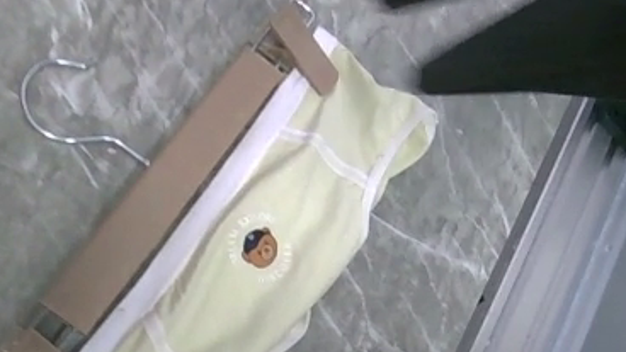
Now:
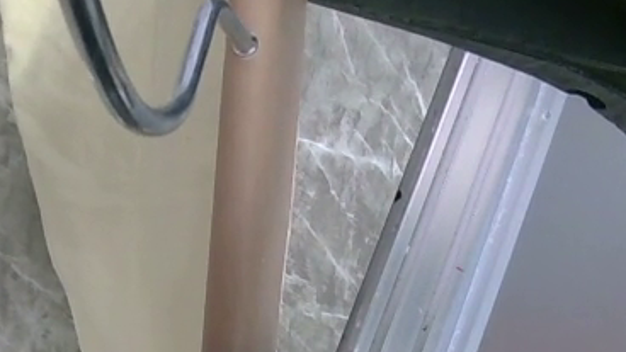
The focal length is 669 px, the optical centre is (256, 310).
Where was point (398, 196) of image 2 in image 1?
[482, 299]
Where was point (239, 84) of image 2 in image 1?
moved
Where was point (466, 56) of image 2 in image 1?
[544, 193]
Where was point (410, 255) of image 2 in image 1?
[491, 347]
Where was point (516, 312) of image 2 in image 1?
out of view
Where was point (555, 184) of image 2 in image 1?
[615, 306]
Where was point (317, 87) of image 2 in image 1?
[426, 200]
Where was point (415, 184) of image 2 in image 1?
[498, 288]
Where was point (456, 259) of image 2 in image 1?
out of view
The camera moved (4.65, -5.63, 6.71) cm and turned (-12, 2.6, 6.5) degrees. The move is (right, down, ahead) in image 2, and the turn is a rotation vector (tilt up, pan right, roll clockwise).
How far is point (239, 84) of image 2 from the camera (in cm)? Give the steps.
Same point in image 1: it moved, so can't triangulate
Depth by eye ≈ 12.1 cm
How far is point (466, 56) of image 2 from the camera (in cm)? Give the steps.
Same point in image 1: (544, 193)
Lens distortion: small
Without the rotation = (544, 193) rotated by (12, -2.6, -6.5) degrees = (502, 12)
Shift in y = 12 − 56 = -44 px
Pixels from centre = 12 − 310 = -298 px
Depth = (focal length × move down − pixels from centre × move ahead) ÷ shift = (669 × (-5.63) − (-298) × 6.71) ÷ (-44) = (-3766.47 − (-1999.58)) ÷ (-44) = -1766.89 ÷ (-44) = 40.2 cm
